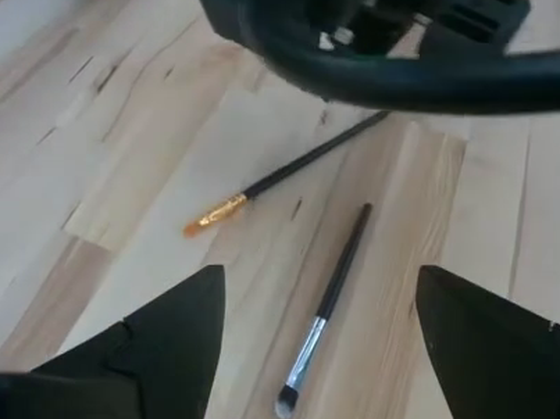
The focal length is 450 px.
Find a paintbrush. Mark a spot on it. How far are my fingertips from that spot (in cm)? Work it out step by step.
Where the fingertips would meet: pixel (330, 286), depth ≈ 11.0 cm
Paintbrush: pixel (288, 398), depth ≈ 22.4 cm
Forward = object depth − fingertip depth = 22.4 − 11.0 = 11.4 cm
Right of the fingertips ≈ -1.1 cm
Down from the fingertips ≈ 7.6 cm
Distance = √(forward² + right² + down²) = √(11.4² + (-1.1)² + 7.6²) = 13.7 cm
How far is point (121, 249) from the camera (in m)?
0.256
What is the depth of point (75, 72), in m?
0.318
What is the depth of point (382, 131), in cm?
32.2
